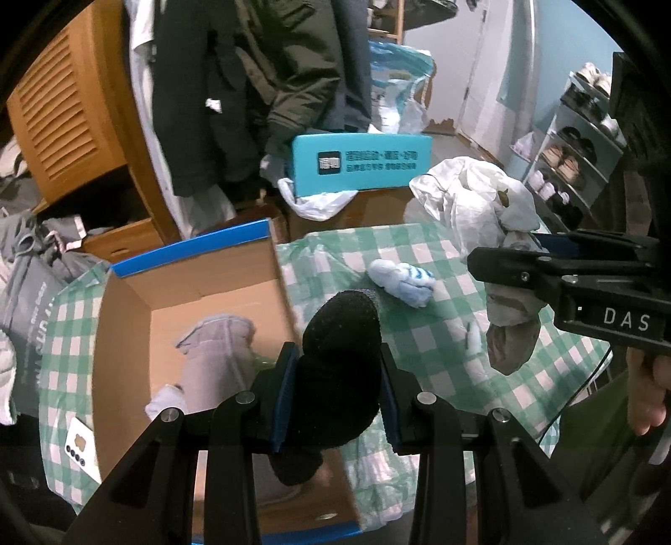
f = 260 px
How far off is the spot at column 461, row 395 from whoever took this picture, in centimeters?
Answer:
28.3 cm
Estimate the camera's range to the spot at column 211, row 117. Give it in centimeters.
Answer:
42.7 cm
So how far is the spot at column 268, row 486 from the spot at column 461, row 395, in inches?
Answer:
10.0 in
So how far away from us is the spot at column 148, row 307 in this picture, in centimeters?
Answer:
31.4 cm
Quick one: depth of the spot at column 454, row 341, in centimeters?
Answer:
33.0 cm
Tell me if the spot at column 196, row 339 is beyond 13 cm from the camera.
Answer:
yes
